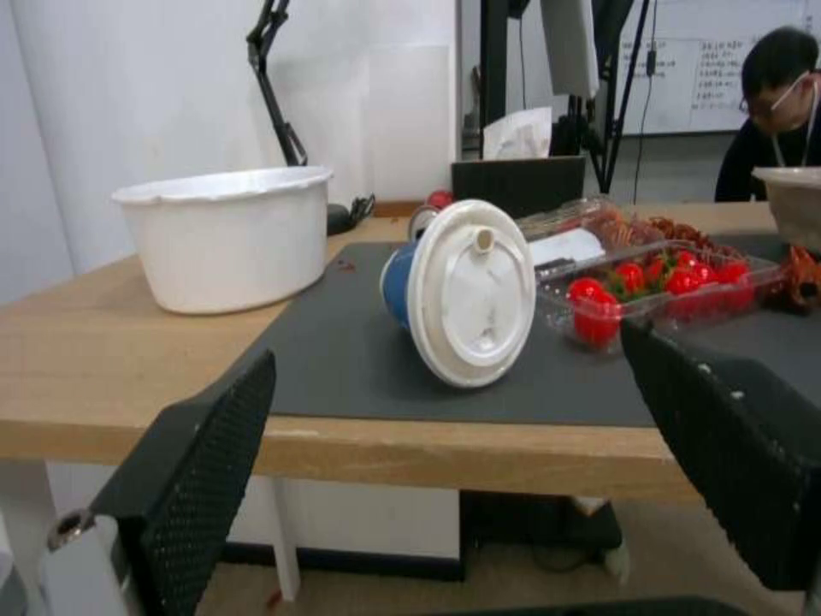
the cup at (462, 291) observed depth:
248 millimeters
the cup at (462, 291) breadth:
87 millimeters
